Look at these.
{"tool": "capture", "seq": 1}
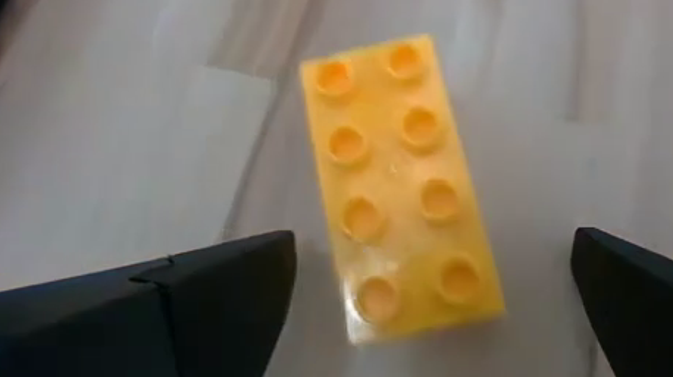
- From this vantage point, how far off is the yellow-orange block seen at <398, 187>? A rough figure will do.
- 10 cm
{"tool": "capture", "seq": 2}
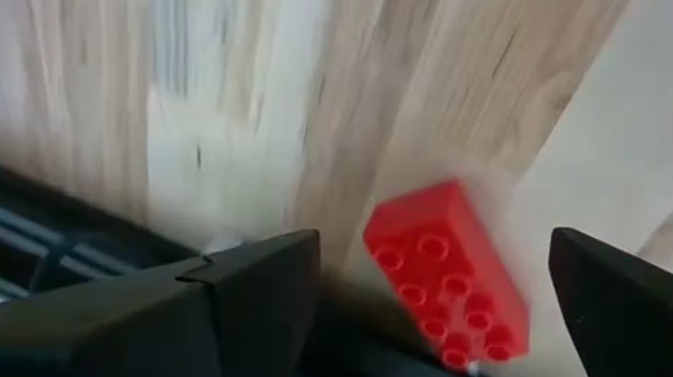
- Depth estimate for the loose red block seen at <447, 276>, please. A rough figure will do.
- 15 cm
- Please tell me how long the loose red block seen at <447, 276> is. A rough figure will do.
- 6 cm
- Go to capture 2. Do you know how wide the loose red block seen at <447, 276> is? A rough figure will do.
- 4 cm
